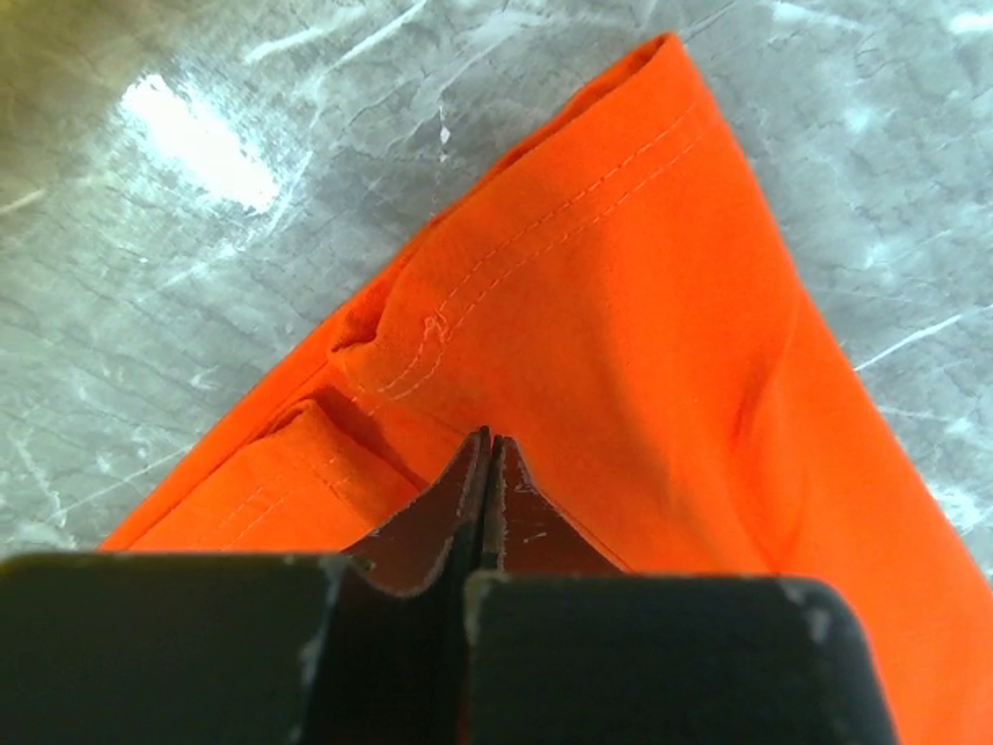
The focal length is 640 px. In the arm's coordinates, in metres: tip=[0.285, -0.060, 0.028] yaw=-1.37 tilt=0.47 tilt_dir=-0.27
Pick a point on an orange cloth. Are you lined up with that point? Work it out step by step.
Orange cloth: pixel (607, 307)
Going straight down, the gripper lands at: (487, 428)
Error right in the image ≈ 0.029 m
Error up in the image ≈ 0.031 m
Image right, in the arm's axes = (cos(yaw), sin(yaw)) = (cos(-1.37), sin(-1.37)) = (0.199, -0.980)
Image up, in the arm's axes = (-sin(yaw), cos(yaw)) = (0.980, 0.199)
Move = error right · image right + error up · image up = 0.029 · (0.199, -0.980) + 0.031 · (0.980, 0.199) = (0.036, -0.022) m
Target = tip + move = (0.285, -0.060) + (0.036, -0.022) = (0.321, -0.082) m
Length of the move = √(0.036² + (-0.022)²) = 0.042 m
Lined up (within 0.02 m)? 0.042 ≥ 0.02, so no
